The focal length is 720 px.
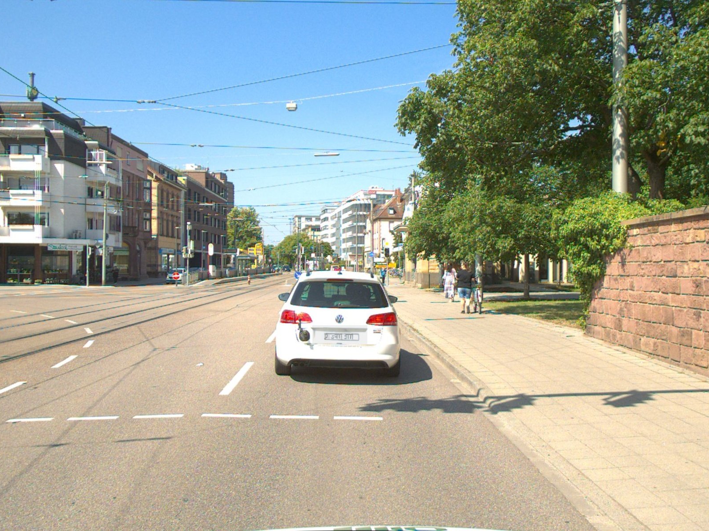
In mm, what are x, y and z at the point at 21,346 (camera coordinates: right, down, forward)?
(-6625, 1543, 14246)

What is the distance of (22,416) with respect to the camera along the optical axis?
7477 millimetres

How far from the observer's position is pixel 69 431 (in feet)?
21.9

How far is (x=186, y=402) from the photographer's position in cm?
787

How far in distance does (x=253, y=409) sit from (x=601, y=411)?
359 centimetres

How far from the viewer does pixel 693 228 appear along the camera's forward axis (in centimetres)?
967

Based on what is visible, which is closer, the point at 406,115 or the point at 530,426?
the point at 530,426

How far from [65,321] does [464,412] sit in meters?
16.6

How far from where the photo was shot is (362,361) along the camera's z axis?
29.5ft

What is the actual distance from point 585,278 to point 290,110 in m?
21.7

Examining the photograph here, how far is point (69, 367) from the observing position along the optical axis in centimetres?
1119

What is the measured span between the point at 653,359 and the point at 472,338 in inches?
161

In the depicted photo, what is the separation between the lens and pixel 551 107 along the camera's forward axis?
61.3ft

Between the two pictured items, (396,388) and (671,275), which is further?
(671,275)

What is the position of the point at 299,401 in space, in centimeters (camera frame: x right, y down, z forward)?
(-63, 147, 815)

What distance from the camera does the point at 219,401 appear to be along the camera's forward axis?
25.9ft

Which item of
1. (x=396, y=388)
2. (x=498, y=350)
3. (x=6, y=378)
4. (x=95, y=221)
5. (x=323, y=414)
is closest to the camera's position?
(x=323, y=414)

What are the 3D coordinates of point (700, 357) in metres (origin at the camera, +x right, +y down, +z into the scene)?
(4.56, 1.16, 9.47)

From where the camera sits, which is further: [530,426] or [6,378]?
[6,378]

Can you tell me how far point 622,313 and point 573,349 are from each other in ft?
3.74

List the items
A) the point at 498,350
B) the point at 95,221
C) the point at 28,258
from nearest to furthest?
the point at 498,350
the point at 28,258
the point at 95,221

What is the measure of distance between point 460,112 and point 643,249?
26.7 feet

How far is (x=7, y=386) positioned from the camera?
9340mm
